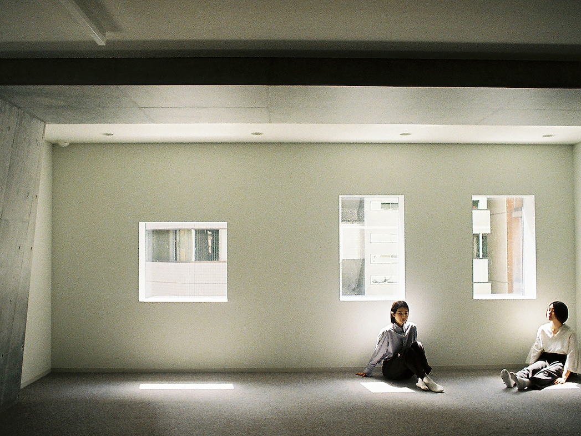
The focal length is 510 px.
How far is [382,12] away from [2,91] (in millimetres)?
2655

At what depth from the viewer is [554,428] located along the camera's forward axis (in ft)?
13.6

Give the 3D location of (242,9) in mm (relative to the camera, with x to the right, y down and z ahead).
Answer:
(-272, -1171, 2842)

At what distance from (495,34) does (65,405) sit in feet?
15.6

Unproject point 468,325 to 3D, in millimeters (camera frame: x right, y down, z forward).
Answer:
(2145, 1301, 6167)

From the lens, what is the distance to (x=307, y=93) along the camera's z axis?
3.61 meters

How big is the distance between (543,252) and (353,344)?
260 centimetres

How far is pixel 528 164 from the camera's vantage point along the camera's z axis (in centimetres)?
634

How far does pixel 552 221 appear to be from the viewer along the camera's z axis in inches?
249

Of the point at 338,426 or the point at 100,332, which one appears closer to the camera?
the point at 338,426

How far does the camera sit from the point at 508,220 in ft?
21.4

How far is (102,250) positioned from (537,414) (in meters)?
4.90

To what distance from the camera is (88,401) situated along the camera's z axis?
488 cm

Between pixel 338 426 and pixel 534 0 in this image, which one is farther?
pixel 338 426

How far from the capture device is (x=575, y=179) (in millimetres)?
6327

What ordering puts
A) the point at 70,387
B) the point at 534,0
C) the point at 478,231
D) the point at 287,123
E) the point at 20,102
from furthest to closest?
the point at 478,231 → the point at 70,387 → the point at 287,123 → the point at 20,102 → the point at 534,0

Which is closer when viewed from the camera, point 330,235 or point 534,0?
point 534,0

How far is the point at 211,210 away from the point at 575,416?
4.23 m

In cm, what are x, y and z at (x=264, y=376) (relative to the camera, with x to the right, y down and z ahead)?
(-29, 182, 578)

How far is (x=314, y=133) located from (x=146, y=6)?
3.02 metres

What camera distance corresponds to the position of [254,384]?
5.47m

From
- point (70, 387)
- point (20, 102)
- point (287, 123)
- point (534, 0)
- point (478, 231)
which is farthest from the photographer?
point (478, 231)

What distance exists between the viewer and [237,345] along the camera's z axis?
6.02 metres
